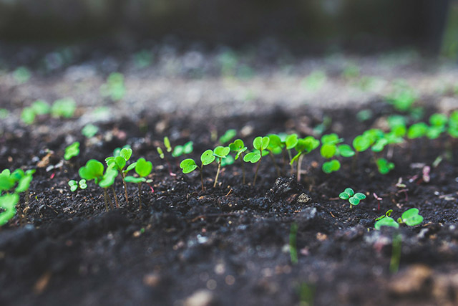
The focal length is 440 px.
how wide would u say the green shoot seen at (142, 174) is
0.017 m.
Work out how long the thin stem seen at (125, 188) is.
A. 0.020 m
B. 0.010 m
A
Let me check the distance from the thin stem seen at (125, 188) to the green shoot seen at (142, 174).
0.018 m.
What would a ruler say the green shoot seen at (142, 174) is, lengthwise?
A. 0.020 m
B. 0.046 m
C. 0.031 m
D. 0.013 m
C
